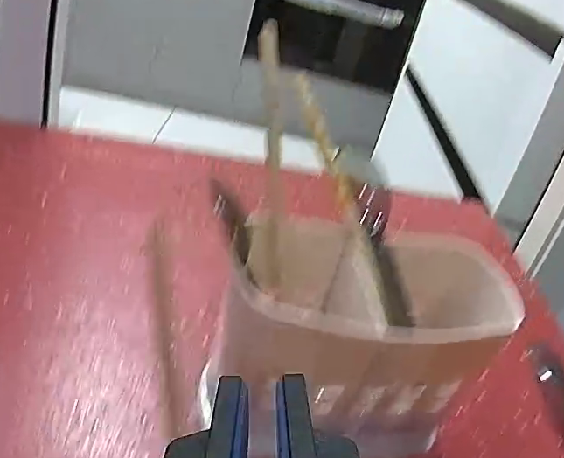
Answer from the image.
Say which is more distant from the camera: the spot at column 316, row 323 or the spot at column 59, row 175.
The spot at column 59, row 175.
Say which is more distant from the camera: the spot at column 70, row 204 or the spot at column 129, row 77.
The spot at column 129, row 77.
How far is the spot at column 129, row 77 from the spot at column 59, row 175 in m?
1.66m.
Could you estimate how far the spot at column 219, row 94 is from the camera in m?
2.05m.
